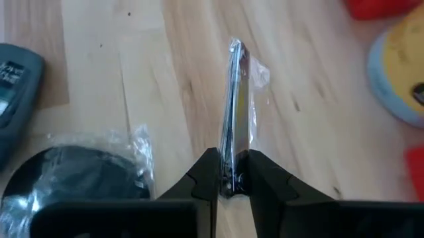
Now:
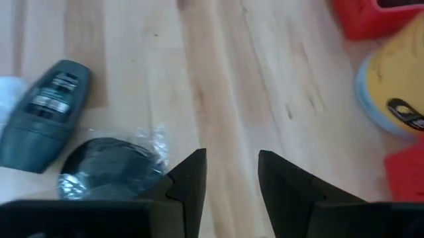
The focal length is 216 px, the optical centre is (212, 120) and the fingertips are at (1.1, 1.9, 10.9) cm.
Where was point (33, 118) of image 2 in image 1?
out of view
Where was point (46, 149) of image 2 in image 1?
out of view
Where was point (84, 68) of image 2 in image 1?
[34, 55]
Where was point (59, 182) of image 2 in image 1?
[5, 207]
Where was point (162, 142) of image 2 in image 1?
[144, 148]
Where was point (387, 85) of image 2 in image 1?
[412, 67]
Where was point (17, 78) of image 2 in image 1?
out of view
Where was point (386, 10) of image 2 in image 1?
out of view
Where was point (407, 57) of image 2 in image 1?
out of view
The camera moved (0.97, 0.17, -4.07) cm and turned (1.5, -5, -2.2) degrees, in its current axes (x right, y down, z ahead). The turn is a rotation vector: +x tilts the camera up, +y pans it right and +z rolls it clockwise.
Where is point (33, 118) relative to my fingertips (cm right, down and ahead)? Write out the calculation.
Same point in image 1: out of view, so can't triangulate
Depth by eye ~ 17.3 cm
Right of the camera ~ -14.5 cm
Down from the camera ~ -0.1 cm
Offset = (right, down, depth) - fingertips = (-14.5, -0.1, 17.3) - (1.1, 1.9, 10.9) = (-15.6, -2.0, 6.4) cm
Is that point where the fingertips would close? no
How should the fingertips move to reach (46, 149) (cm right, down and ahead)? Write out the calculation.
Same point in image 1: out of view, so can't triangulate
Depth by eye ~ 17.5 cm
Right of the camera ~ -13.6 cm
Down from the camera ~ 2.4 cm
Offset = (right, down, depth) - fingertips = (-13.6, 2.4, 17.5) - (1.1, 1.9, 10.9) = (-14.7, 0.5, 6.6) cm
Is that point where the fingertips would close? no
